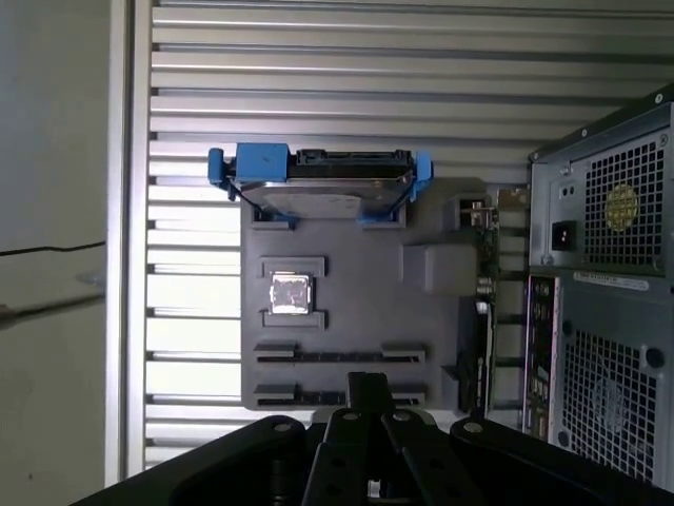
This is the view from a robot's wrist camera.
distance from camera to the point at 118,286 in cm?
37.1 centimetres
Compute the depth of the point at 459,258 in camera coordinates. (Unit: cm)
23.0 centimetres
Looking at this photo, what's the depth of the point at 507,328 in cm?
37.7 centimetres
What's the camera's distance to the point at 593,389 in cm?
27.4 centimetres
